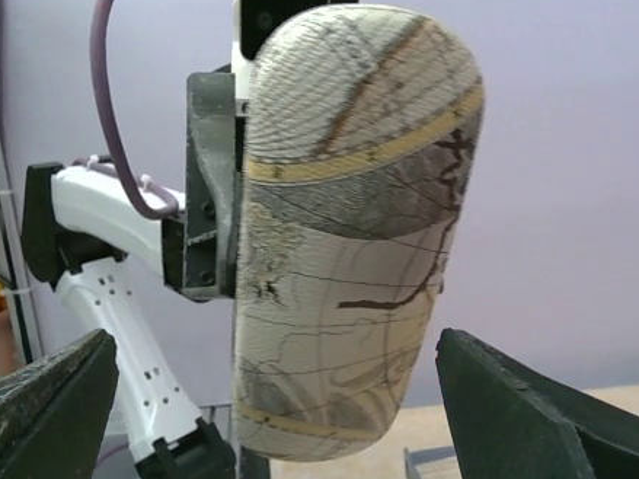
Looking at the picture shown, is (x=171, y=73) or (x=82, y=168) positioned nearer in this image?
(x=82, y=168)

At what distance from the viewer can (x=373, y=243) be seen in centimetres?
15.0

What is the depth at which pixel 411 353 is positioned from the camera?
183 millimetres

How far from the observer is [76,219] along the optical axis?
51.2 cm

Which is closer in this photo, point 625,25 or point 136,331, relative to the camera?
point 136,331

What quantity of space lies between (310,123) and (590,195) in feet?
2.695

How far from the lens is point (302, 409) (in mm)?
182

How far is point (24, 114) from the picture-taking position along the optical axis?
738 mm

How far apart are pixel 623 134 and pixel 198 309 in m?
0.665

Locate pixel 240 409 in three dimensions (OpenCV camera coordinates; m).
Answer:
(-0.027, 0.058, 0.190)

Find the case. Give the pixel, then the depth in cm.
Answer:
(347, 216), 14.5 cm

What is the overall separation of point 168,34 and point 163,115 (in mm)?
102

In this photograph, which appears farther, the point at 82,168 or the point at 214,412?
the point at 214,412

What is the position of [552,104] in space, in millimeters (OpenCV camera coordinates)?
(325, -189, 817)

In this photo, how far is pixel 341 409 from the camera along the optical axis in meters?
0.184

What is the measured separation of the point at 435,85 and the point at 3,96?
752 mm

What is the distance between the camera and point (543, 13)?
2.569ft

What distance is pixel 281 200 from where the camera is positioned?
14.7 centimetres
